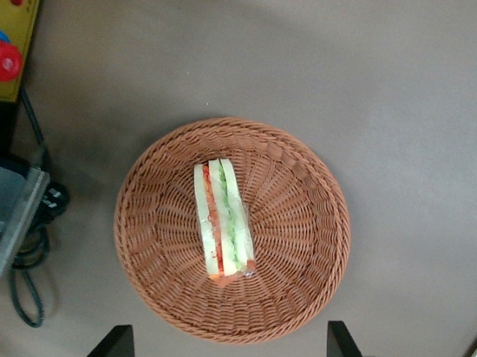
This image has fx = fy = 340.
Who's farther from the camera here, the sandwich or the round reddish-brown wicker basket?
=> The round reddish-brown wicker basket
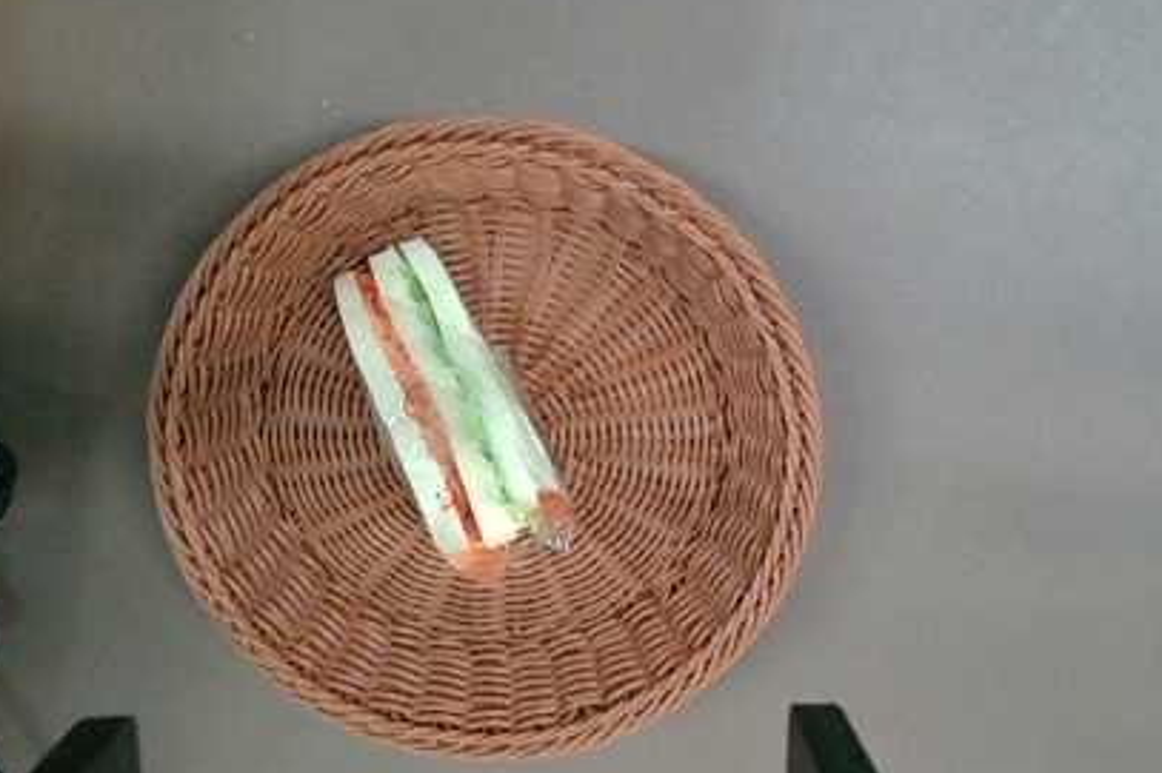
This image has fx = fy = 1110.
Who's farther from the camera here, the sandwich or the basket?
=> The basket
